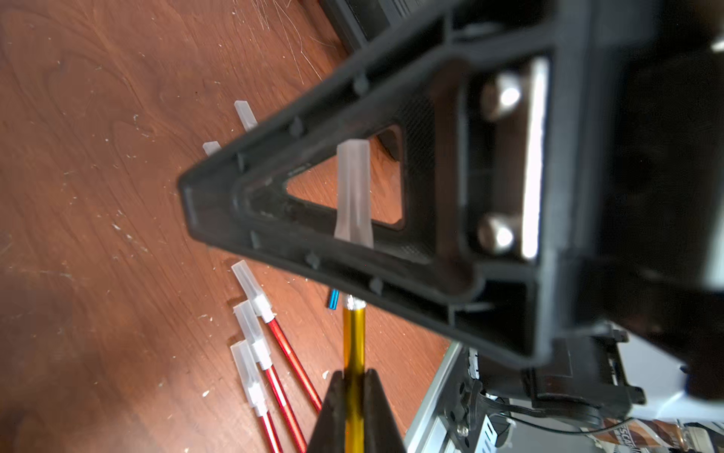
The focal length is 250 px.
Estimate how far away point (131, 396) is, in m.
0.141
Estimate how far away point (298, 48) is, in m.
0.294
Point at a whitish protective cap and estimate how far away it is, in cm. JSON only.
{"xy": [255, 293], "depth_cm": 18.6}
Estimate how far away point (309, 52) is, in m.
0.305
